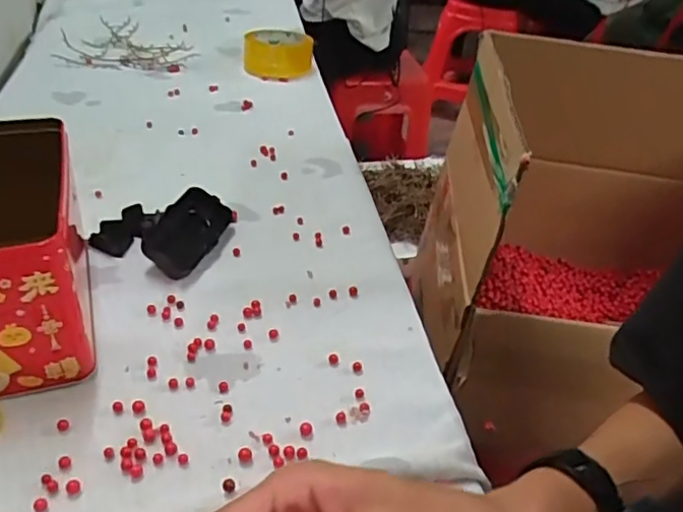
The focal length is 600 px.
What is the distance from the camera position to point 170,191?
2.155 ft

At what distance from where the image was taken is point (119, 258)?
1.737 feet

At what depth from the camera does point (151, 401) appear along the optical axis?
411 millimetres

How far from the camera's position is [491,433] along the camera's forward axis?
61.7cm

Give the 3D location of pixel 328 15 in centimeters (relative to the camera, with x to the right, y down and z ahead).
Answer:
(-3.5, -64.8, 163.2)

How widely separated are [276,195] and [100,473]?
363 millimetres

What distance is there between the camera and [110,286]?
50.3 cm

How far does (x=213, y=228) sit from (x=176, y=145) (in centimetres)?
20.3

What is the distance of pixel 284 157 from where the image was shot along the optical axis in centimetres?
71.8

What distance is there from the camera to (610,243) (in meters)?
0.875

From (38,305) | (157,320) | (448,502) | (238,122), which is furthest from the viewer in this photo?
(238,122)

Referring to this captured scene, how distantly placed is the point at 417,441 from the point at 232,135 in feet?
1.614

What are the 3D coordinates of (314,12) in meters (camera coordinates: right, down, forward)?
(-0.078, -0.697, 1.732)

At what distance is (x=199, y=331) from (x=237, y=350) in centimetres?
3.5

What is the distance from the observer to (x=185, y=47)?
97.6cm

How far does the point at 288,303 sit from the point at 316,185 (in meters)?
0.218

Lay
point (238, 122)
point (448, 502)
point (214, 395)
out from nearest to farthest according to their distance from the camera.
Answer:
point (448, 502) < point (214, 395) < point (238, 122)

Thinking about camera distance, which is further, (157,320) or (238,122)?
(238,122)

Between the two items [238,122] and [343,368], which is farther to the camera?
[238,122]

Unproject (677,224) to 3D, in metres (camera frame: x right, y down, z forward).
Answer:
(0.461, -0.044, 0.870)

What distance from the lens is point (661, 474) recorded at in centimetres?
33.3

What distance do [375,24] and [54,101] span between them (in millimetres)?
1017

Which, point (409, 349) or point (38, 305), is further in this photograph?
point (409, 349)
